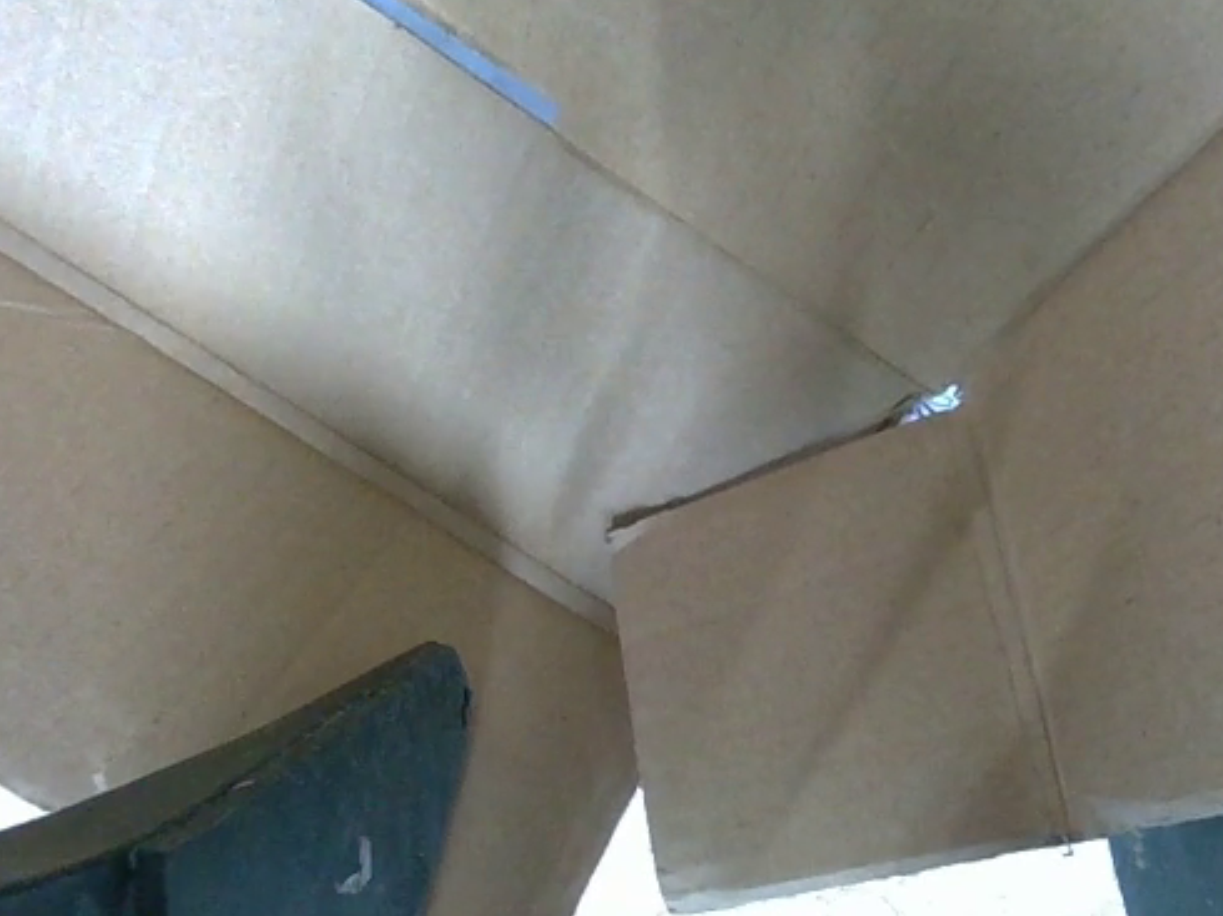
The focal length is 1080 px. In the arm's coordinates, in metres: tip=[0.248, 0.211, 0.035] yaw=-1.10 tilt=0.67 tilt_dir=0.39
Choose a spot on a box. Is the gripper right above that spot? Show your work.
Box: at (233, 340)
Going straight down, the gripper lands at: (770, 666)
Error right in the image ≈ -0.072 m
Error up in the image ≈ 0.046 m
Image right, in the arm's axes = (cos(yaw), sin(yaw)) = (cos(-1.10), sin(-1.10)) = (0.454, -0.891)
Image up, in the arm's axes = (-sin(yaw), cos(yaw)) = (0.891, 0.454)
Move = error right * image right + error up * image up = -0.072 * (0.454, -0.891) + 0.046 * (0.891, 0.454) = (0.008, 0.085) m
Goal = tip + move = (0.248, 0.211) + (0.008, 0.085) = (0.256, 0.296) m
Length of the move = sqrt(0.008^2 + 0.085^2) = 0.085 m
Lined up (within 0.02 m)? 0.085 >= 0.02, so no
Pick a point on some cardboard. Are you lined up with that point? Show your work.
Cardboard: at (36, 545)
Going straight down, the gripper lands at: (770, 666)
Error right in the image ≈ -0.093 m
Error up in the image ≈ 0.020 m
Image right, in the arm's axes = (cos(yaw), sin(yaw)) = (cos(-1.10), sin(-1.10)) = (0.454, -0.891)
Image up, in the arm's axes = (-sin(yaw), cos(yaw)) = (0.891, 0.454)
Move = error right * image right + error up * image up = -0.093 * (0.454, -0.891) + 0.020 * (0.891, 0.454) = (-0.024, 0.092) m
Goal = tip + move = (0.248, 0.211) + (-0.024, 0.092) = (0.224, 0.303) m
Length of the move = sqrt((-0.024)^2 + 0.092^2) = 0.095 m
Lined up (within 0.02 m)? 0.095 >= 0.02, so no
